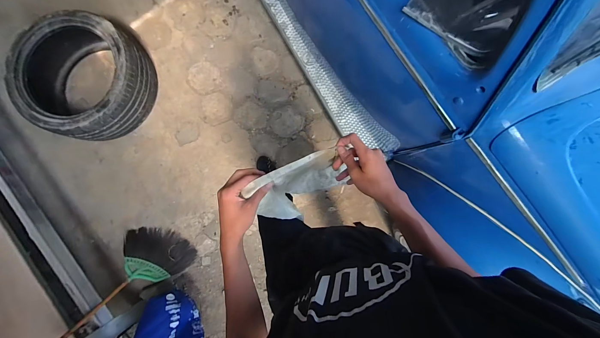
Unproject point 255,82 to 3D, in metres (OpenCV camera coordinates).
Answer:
(-0.257, -0.503, 1.487)

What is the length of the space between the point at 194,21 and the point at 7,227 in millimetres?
1349

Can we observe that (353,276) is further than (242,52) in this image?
No

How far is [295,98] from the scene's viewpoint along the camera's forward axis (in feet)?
4.868

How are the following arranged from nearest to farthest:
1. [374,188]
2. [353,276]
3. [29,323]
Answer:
[353,276] → [374,188] → [29,323]

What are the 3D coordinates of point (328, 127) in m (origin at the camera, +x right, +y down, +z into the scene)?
(0.166, -0.238, 1.474)

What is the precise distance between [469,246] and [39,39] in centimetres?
207.4

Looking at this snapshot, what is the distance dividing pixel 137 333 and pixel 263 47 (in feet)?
5.015

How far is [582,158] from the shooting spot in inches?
24.83

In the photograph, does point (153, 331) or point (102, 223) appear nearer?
point (153, 331)

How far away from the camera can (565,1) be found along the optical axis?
16.53 inches

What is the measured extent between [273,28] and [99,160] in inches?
49.09

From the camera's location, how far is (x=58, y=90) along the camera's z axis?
1428 mm

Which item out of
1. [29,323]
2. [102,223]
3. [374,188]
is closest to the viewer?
[374,188]

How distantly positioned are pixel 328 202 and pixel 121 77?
4.032 ft

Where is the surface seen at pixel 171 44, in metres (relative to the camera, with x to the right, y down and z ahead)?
(-0.749, -0.724, 1.491)

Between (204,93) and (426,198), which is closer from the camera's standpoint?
(426,198)

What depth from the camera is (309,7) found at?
3.867 ft

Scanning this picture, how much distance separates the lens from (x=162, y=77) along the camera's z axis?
1476 millimetres

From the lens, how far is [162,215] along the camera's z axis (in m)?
1.437

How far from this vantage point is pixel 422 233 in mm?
426

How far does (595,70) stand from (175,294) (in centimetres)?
164.9

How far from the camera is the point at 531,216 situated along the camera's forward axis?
2.340 ft
